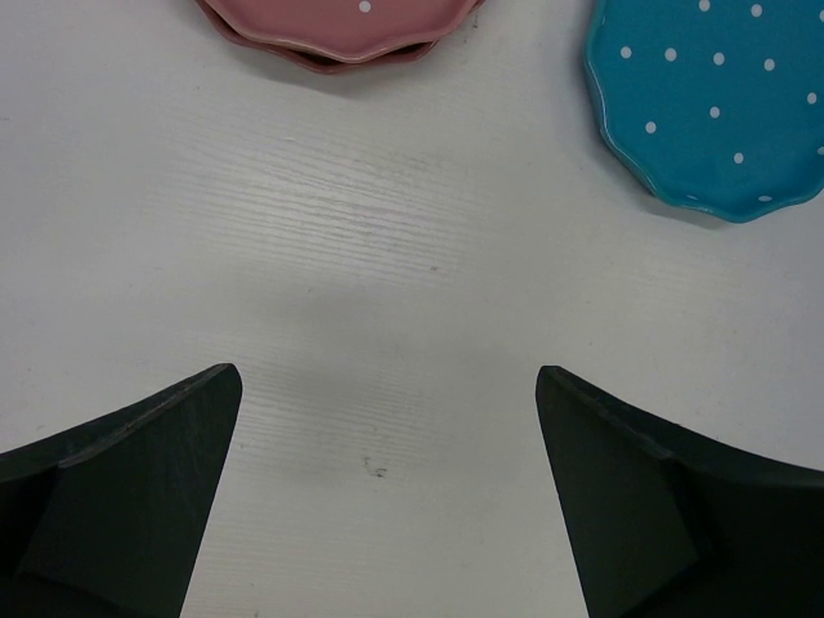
**If the blue white-dotted plate near [708, 86] were pushed a little toward the left edge of the frame, would it get farther from the centre? Answer in JSON.**
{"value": "no"}

**If the blue white-dotted plate near [708, 86] is the target, which direction of camera turn would correct the aim, left or right? Answer in JSON.**
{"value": "right"}

